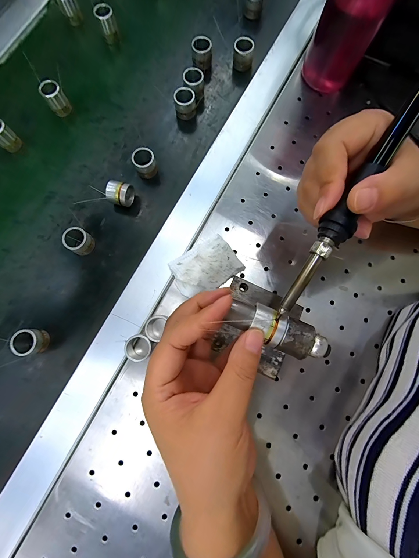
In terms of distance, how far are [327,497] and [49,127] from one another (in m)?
0.524

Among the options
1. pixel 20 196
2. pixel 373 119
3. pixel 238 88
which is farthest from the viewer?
pixel 238 88

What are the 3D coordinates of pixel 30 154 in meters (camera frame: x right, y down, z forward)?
(-0.222, -0.155, 0.312)

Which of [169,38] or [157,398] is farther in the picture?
[169,38]

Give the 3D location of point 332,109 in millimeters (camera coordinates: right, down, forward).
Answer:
(155, -213, 316)

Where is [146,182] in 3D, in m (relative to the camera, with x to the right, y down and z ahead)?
(-0.075, -0.116, 0.302)

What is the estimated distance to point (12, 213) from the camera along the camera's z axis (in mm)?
294

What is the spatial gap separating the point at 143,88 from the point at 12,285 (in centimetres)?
29.3

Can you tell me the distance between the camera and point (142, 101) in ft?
1.062

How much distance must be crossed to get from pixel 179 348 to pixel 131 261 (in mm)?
153

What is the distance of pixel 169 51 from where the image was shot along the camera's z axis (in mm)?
340

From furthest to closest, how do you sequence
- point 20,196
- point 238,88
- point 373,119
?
point 238,88 > point 20,196 > point 373,119

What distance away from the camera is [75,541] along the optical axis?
23.4cm

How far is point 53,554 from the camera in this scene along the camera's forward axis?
9.17 inches

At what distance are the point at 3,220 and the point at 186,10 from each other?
1.259 ft

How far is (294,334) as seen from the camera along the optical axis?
0.167 metres

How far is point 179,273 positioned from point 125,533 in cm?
25.4

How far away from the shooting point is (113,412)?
9.94 inches

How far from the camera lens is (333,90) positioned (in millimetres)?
317

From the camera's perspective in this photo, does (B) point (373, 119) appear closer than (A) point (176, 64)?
Yes

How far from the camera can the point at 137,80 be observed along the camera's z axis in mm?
333

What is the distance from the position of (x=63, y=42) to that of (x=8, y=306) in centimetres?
36.4
